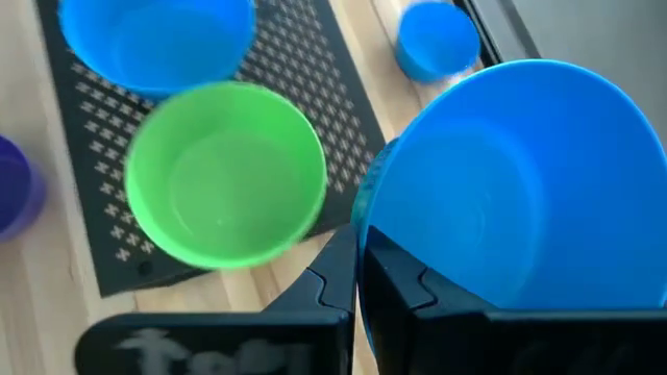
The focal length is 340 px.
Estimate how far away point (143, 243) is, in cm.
23.1
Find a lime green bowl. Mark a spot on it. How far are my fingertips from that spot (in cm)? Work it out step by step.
Where the fingertips would meet: at (365, 244), depth ~ 10.9 cm
Lime green bowl: at (225, 168), depth ~ 24.6 cm
Ahead = object depth - fingertip depth = 24.6 - 10.9 = 13.7 cm
Right of the fingertips ~ -8.8 cm
Down from the fingertips ~ -3.2 cm
Total distance = sqrt(ahead**2 + right**2 + down**2) = sqrt(13.7**2 + (-8.8)**2 + (-3.2)**2) = 16.6 cm
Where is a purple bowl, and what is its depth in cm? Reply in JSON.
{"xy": [22, 180], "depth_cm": 35.5}
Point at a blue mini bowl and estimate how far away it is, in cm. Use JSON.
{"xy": [439, 38], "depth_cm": 49.7}
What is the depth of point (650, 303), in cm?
12.0
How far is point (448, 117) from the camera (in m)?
0.13
